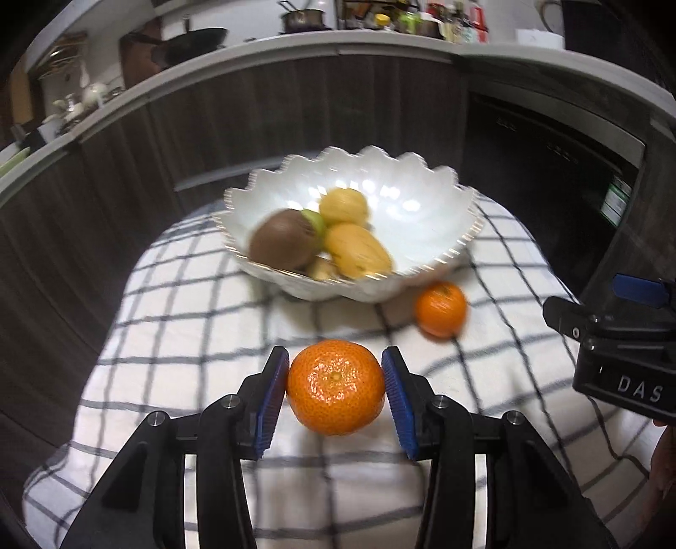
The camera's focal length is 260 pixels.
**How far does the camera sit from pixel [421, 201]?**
about 0.32 metres

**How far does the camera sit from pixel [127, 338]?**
about 0.22 metres

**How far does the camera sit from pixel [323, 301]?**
about 0.25 metres

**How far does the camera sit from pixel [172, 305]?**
about 0.25 metres

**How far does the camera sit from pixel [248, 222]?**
about 0.29 metres

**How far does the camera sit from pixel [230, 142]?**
about 0.67 metres

